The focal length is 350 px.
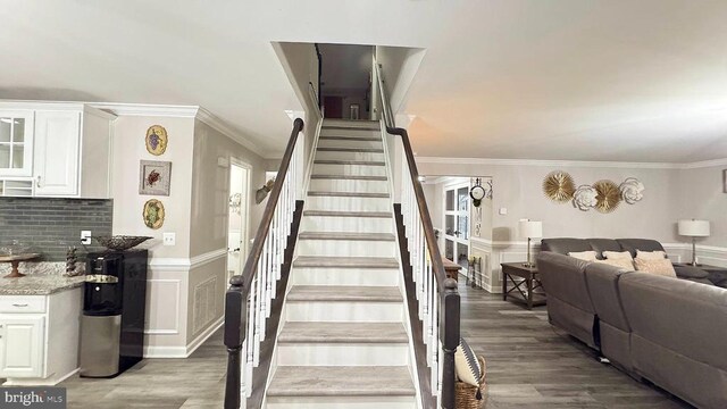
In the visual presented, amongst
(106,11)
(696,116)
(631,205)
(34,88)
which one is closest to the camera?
(106,11)

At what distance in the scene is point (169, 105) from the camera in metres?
3.24

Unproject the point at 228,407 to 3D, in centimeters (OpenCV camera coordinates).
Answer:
(-63, 95, 162)

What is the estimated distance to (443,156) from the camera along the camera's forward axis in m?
5.94

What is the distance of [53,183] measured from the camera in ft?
9.65

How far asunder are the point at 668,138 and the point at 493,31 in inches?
161

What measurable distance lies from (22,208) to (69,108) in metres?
1.10

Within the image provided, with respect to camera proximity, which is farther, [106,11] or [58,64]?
[58,64]

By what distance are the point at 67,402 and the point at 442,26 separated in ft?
11.7

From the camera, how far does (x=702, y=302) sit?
223 cm

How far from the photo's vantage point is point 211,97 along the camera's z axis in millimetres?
3004

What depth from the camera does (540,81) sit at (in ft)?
8.60

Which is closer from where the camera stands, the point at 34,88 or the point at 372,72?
the point at 34,88

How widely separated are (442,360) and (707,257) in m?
6.61

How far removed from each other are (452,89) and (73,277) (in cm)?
361

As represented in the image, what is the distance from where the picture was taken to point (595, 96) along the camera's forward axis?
2.93 metres

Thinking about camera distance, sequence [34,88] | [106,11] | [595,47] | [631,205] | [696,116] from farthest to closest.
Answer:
[631,205] > [696,116] > [34,88] > [595,47] > [106,11]

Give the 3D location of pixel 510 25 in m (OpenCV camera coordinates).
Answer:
(0.78, -0.95, 1.85)

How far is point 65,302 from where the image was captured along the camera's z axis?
2826mm

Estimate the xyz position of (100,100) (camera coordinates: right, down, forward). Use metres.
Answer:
(-2.37, -0.94, 3.15)

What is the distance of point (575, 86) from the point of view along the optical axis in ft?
8.96

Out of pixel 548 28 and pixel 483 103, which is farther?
pixel 483 103

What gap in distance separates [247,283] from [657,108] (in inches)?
153
